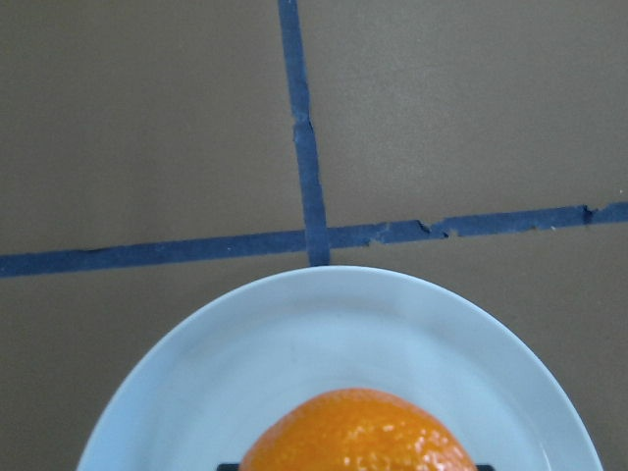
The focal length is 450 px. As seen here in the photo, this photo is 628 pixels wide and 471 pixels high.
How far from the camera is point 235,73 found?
0.223 meters

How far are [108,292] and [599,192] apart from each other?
0.226 m

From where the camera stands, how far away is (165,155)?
0.685ft

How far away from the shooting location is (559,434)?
17.1 centimetres

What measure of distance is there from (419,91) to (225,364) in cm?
15.6

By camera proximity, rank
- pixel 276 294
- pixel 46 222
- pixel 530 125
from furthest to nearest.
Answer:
pixel 530 125 → pixel 46 222 → pixel 276 294

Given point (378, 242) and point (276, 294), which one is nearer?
point (276, 294)

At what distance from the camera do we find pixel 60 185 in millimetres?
203

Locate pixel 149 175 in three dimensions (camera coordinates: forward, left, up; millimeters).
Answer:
(206, 75, 27)

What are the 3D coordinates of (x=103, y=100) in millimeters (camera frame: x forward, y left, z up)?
(215, 101, 63)

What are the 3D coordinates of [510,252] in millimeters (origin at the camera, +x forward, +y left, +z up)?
(203, -87, -8)

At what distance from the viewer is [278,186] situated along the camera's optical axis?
20.7 cm

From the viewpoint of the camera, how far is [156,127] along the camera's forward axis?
21.3 centimetres

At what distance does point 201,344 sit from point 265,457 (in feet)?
0.172

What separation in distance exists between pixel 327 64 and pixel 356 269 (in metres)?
0.111

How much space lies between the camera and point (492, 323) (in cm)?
17.5

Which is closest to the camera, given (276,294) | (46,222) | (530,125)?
(276,294)

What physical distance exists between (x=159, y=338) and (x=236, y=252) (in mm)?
47

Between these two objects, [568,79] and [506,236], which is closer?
[506,236]

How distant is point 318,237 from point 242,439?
87 mm

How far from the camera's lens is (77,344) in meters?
0.185

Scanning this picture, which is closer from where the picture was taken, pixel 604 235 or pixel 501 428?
pixel 501 428

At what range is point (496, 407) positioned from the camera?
179 mm
